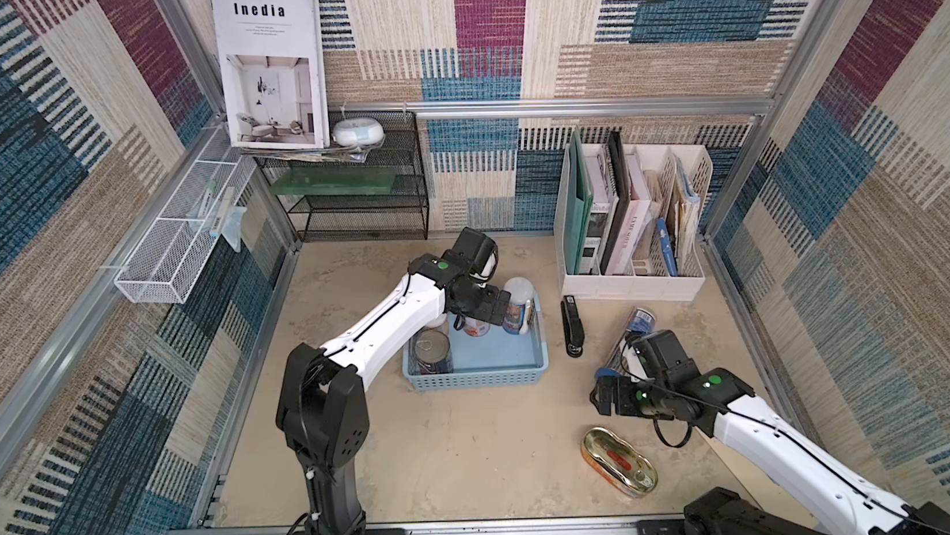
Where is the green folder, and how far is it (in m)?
(578, 196), 0.864 m
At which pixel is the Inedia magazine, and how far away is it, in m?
(273, 56), 0.781 m
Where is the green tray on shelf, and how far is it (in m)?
(345, 180), 1.073 m
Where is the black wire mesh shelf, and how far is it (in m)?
(401, 214), 1.214 m
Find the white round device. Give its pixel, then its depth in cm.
(365, 131), 88.3 cm
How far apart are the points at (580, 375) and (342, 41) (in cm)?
84.3
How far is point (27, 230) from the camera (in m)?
0.543
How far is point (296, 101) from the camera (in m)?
0.804
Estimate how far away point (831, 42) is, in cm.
82.5
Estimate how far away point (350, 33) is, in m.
0.843
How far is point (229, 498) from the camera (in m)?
0.819
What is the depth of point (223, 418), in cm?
94.6
